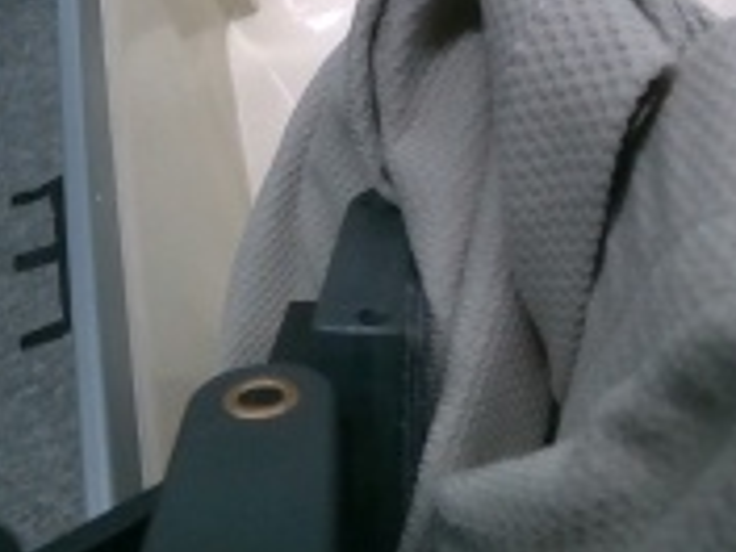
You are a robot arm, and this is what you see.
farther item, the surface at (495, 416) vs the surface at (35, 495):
surface at (35, 495)
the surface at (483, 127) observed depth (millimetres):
91
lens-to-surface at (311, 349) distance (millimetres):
84
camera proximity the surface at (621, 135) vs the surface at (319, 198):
surface at (621, 135)
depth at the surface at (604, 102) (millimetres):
71
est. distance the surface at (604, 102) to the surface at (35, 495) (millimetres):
960
